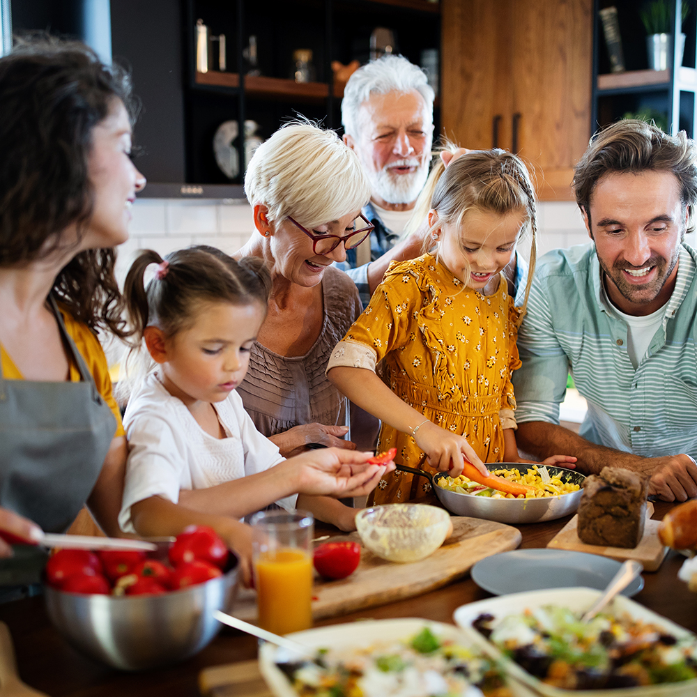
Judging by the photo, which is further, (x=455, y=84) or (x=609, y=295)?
(x=455, y=84)

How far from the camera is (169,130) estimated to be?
127 inches

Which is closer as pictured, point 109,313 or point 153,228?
point 109,313

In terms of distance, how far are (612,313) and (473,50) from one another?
2221 millimetres

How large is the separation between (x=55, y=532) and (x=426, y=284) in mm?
1076

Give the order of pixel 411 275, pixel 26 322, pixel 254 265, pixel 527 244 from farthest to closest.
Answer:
pixel 527 244
pixel 411 275
pixel 254 265
pixel 26 322

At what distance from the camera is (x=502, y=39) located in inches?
145

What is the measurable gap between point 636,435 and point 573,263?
536mm

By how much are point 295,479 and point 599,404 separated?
3.67 feet

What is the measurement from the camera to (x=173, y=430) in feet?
4.55

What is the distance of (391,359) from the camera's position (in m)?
1.99

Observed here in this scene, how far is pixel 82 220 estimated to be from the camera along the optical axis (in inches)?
45.6

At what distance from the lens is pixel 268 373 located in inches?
77.7

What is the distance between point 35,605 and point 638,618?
88cm

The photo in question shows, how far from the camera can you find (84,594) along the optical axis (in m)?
0.86

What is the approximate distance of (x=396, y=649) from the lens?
0.87 metres

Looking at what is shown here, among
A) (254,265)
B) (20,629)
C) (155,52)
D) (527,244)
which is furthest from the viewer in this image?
(155,52)

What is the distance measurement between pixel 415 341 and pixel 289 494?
0.68m

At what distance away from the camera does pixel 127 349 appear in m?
1.60

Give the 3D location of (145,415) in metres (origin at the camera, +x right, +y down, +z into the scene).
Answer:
(-0.38, 0.13, 1.38)

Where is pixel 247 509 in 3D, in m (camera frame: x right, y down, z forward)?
(-0.19, 0.30, 1.36)

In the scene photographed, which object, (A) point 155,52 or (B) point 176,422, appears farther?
(A) point 155,52

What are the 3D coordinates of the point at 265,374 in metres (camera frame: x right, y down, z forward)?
(-0.22, 0.07, 1.97)
